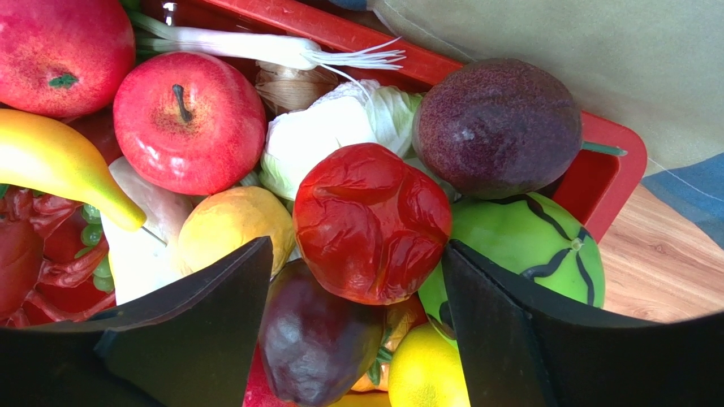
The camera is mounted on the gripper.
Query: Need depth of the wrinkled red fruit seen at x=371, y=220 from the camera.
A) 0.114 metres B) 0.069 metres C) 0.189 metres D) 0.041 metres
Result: A
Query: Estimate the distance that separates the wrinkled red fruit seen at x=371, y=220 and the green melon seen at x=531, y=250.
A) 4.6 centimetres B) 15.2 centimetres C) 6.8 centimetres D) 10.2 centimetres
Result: C
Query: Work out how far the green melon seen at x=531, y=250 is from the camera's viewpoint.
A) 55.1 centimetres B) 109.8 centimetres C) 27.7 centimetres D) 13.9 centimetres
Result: D
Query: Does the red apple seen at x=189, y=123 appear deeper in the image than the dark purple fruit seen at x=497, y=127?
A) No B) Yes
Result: B
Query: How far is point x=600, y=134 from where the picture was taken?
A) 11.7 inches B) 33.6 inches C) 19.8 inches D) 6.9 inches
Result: D
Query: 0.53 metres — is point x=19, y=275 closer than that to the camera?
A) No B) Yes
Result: B
